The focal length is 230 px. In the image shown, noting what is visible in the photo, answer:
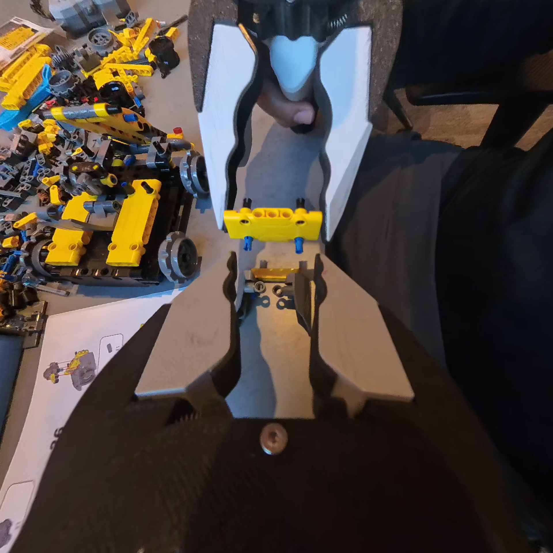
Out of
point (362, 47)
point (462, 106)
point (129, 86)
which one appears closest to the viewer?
point (362, 47)

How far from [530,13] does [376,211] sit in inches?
7.72

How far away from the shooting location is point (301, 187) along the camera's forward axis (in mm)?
215

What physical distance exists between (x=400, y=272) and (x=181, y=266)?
0.228 metres

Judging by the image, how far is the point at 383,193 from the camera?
293 mm

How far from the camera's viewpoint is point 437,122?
3.497 ft

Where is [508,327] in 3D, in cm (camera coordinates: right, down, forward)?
(16.9, 3.7, 16.9)

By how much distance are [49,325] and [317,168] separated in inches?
10.61

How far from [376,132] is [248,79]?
0.309 meters

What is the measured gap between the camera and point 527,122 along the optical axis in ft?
1.067

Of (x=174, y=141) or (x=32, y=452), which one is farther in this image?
(x=174, y=141)

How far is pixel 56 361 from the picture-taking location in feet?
0.592

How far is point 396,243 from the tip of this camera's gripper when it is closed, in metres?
0.186

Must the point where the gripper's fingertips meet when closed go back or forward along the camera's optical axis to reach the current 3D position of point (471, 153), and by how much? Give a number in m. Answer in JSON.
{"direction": "forward", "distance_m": 0.143}

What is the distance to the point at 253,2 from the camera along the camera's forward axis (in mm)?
113

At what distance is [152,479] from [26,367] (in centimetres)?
22.3

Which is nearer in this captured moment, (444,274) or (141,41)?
(444,274)

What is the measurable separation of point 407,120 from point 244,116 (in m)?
1.196

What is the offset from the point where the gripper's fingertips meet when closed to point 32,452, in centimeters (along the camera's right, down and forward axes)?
(-16.2, 13.3, 0.2)

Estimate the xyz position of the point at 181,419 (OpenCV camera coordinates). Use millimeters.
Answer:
(-26, 39, 63)

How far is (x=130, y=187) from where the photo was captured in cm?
17.7

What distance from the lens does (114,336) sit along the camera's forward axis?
0.599 feet

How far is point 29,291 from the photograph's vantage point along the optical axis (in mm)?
200

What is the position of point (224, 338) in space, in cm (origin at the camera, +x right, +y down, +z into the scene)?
(-1.7, 2.1, 7.8)

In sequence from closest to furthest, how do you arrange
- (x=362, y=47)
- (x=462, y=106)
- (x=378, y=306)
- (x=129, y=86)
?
(x=378, y=306), (x=362, y=47), (x=129, y=86), (x=462, y=106)

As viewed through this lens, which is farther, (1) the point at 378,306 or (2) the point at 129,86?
(2) the point at 129,86

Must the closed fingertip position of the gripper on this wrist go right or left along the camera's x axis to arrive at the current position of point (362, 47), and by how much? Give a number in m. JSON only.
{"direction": "right", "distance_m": 0.041}
